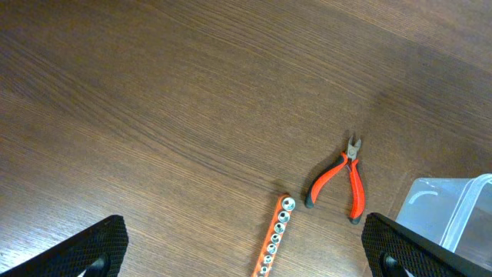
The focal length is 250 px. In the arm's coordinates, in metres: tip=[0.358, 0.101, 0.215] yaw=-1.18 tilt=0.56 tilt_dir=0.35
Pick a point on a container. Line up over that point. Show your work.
Container: pixel (447, 208)
Where the gripper would land: (241, 183)
Gap right in the image ≈ 0.210 m
Gap up in the image ≈ -0.017 m
Image right, in the arm's axes = (cos(yaw), sin(yaw)) = (cos(-1.18), sin(-1.18)) = (0.381, -0.925)
Image up, in the arm's axes = (-sin(yaw), cos(yaw)) = (0.925, 0.381)
Move = gap right × image right + gap up × image up = 0.210 × (0.381, -0.925) + (-0.017) × (0.925, 0.381) = (0.064, -0.201) m
Target = tip + move = (0.358, 0.101) + (0.064, -0.201) = (0.422, -0.100) m
Distance to move = √(0.064² + (-0.201)²) = 0.211 m
Lined up to begin with (within 0.02 m)? 0.211 ≥ 0.02, so no
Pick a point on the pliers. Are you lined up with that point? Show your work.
Pliers: pixel (347, 160)
Where the gripper would land: (241, 183)
Gap right in the image ≈ 0.137 m
Gap up in the image ≈ 0.032 m
Image right, in the arm's axes = (cos(yaw), sin(yaw)) = (cos(-1.18), sin(-1.18)) = (0.381, -0.925)
Image up, in the arm's axes = (-sin(yaw), cos(yaw)) = (0.925, 0.381)
Move = gap right × image right + gap up × image up = 0.137 × (0.381, -0.925) + 0.032 × (0.925, 0.381) = (0.082, -0.115) m
Target = tip + move = (0.358, 0.101) + (0.082, -0.115) = (0.440, -0.014) m
Distance to move = √(0.082² + (-0.115)²) = 0.141 m
Lined up (within 0.02 m)? 0.141 ≥ 0.02, so no
